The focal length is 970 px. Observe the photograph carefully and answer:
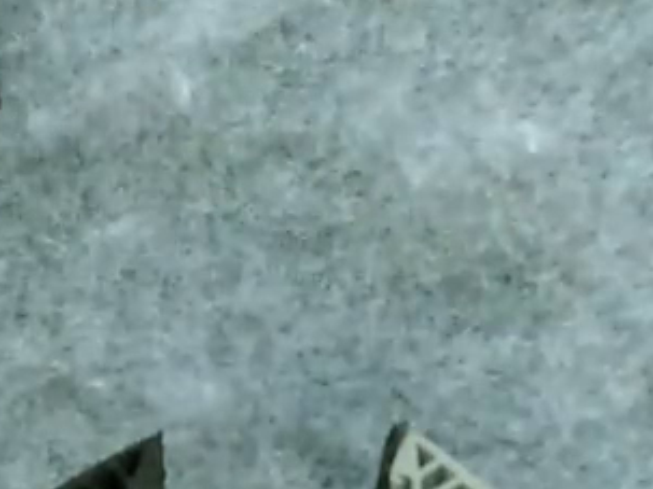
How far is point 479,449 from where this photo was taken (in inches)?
5.07

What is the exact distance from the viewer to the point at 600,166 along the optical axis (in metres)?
0.13

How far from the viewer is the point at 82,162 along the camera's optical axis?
0.14 m

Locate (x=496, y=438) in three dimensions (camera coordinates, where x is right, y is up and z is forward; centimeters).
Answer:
(2.2, -2.5, 12.9)

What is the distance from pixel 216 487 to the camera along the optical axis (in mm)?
129

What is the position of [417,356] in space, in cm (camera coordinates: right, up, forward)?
(1.2, -1.5, 13.1)

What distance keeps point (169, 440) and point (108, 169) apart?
39 mm

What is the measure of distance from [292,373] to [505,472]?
0.100 ft

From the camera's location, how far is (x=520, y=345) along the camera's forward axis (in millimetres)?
131

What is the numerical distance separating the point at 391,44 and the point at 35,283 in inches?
2.33

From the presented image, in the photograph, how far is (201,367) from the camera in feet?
0.43

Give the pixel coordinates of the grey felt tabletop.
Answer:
[598, 197]

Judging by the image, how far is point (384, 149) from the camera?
13.5 centimetres

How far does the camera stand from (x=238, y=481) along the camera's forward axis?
129 mm
